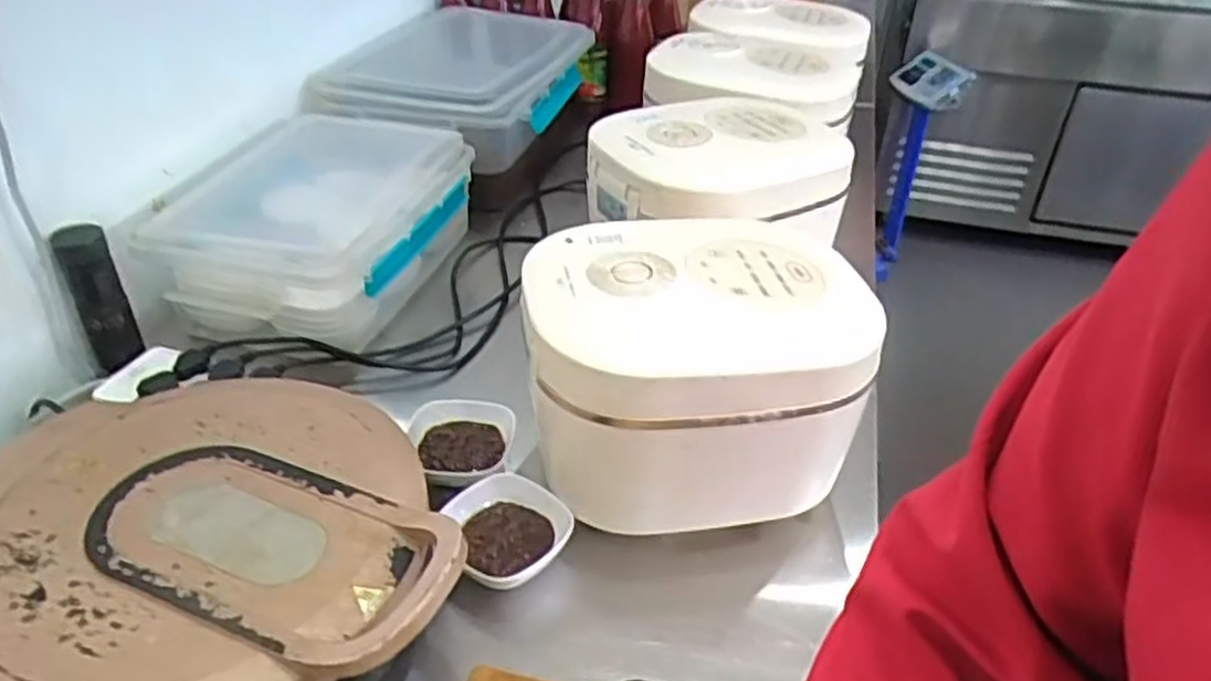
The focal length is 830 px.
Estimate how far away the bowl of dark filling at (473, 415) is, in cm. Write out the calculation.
Endpoints: (405, 431), (516, 430)
Actual size ~ 10.2 cm
Size in pixels = sqrt((516 - 405)**2 + (431 - 430)**2) = 111 px
Depth = focal length * actual size / size in pixels = 830 * 10.2 / 111 = 76.3 cm
